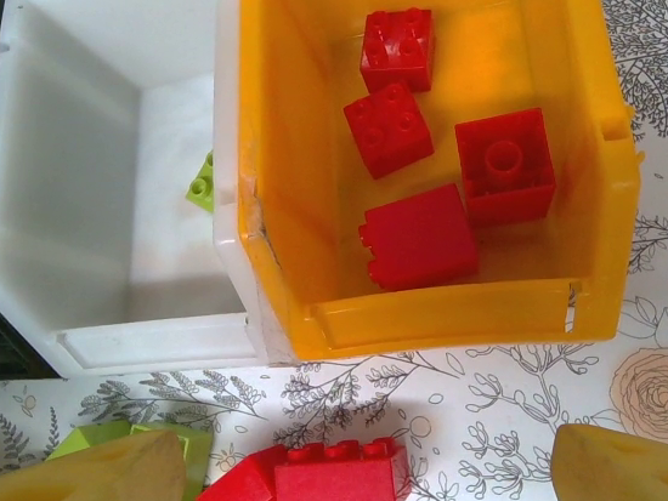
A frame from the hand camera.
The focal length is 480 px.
To put the white container at pixel (103, 330) dead centre, is aiming the camera a bit more to the left the correct fix?
A. yes B. no
-> A. yes
To get the white container at pixel (103, 330) more centred, should the arm rotate the camera a bit left?
A. yes B. no
-> A. yes
From the point of view of a person staring straight into this camera, is the orange container at pixel (456, 318) toward their left or right?
A. left B. right
-> A. left
